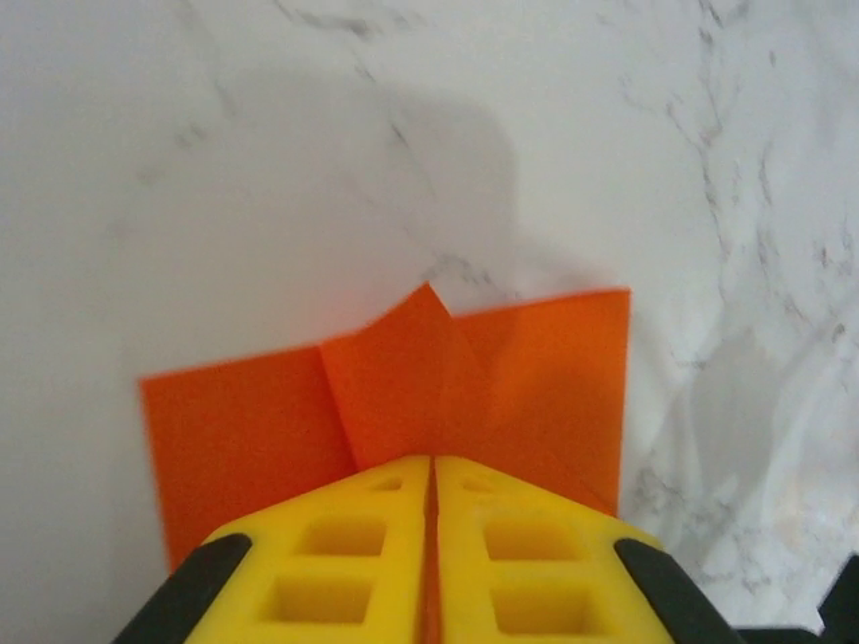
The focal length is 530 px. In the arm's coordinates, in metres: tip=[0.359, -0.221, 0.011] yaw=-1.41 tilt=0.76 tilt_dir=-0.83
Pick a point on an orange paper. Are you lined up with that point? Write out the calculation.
Orange paper: pixel (514, 388)
Going straight down, the gripper lands at: (430, 482)
Offset right in the picture ~ 0.019 m
Offset up in the picture ~ 0.015 m
Picture right, in the arm's axes = (cos(yaw), sin(yaw)) = (cos(-1.41), sin(-1.41)) = (0.160, -0.987)
Picture up, in the arm's axes = (-sin(yaw), cos(yaw)) = (0.987, 0.160)
Move = offset right * picture right + offset up * picture up = 0.019 * (0.160, -0.987) + 0.015 * (0.987, 0.160) = (0.018, -0.016) m
New position = tip + move = (0.359, -0.221) + (0.018, -0.016) = (0.377, -0.237) m
Length of the move = sqrt(0.018**2 + (-0.016)**2) = 0.024 m
Lined up (within 0.02 m)? 0.024 >= 0.02, so no
